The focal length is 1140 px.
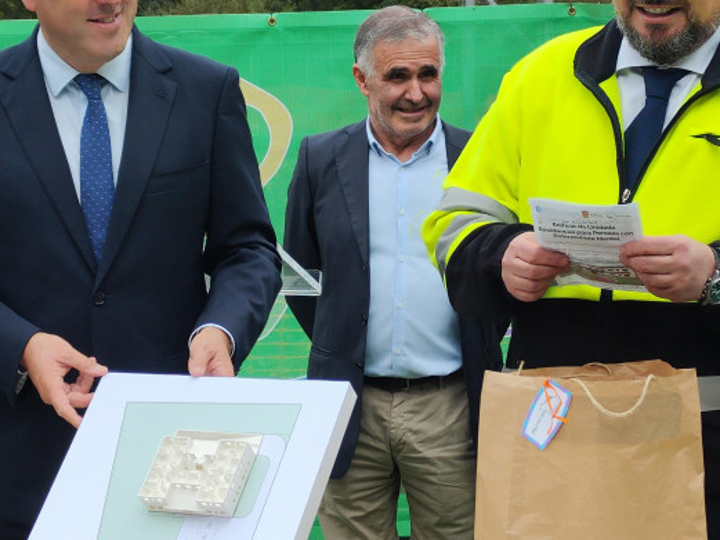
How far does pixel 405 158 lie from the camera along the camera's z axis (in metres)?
3.50

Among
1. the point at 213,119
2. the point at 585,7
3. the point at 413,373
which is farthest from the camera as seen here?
the point at 585,7

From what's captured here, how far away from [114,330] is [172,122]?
411mm

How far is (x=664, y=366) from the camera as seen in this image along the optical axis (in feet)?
5.50

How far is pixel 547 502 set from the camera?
155cm

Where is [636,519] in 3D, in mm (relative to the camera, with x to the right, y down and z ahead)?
(372, 335, 1554)

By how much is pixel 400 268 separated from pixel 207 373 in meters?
1.46

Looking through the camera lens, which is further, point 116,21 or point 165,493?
point 116,21

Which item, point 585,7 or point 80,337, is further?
point 585,7

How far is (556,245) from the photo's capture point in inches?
66.8

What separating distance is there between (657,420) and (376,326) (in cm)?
183

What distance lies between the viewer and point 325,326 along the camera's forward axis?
134 inches

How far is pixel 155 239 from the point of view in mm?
2155

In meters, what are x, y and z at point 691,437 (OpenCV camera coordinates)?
(0.45, 0.23, 1.56)

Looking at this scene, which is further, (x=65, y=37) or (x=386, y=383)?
(x=386, y=383)

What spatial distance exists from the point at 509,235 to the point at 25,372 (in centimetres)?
88

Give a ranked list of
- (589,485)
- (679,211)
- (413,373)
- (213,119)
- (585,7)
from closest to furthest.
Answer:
(589,485), (679,211), (213,119), (413,373), (585,7)

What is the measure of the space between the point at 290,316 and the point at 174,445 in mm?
3119

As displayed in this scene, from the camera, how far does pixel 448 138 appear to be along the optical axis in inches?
139

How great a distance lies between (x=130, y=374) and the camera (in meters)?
1.90

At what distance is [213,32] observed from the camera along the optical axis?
16.0 ft

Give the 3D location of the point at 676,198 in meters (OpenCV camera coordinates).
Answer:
(0.53, -0.12, 1.89)

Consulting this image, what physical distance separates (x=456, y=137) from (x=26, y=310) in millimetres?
1741
